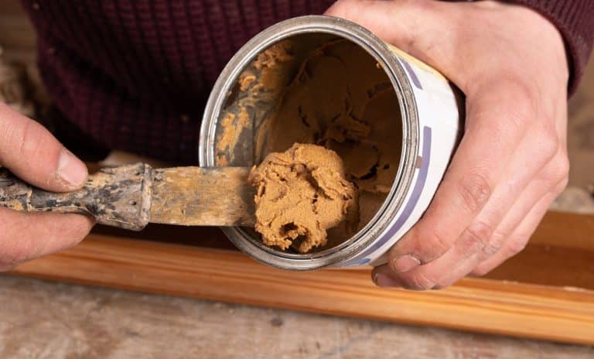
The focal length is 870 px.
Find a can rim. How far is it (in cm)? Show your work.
Position in the image: (407, 136)
Endpoints: (309, 15), (330, 264)
Size in pixels = √((330 − 309)² + (264 − 15)²) = 250 px
True size ≈ 10.0 cm
Distance = focal length × true size ÷ size in pixels = 870 × 10.0 ÷ 250 = 34.8 cm
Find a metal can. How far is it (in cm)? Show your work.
Position in the image: (417, 148)
Endpoints: (206, 111), (447, 162)
Size in pixels = √((447 − 206)² + (162 − 111)²) = 246 px
True size ≈ 10.0 cm
Distance = focal length × true size ÷ size in pixels = 870 × 10.0 ÷ 246 = 35.4 cm
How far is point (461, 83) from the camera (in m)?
0.387
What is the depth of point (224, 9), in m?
0.483
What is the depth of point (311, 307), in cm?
45.9
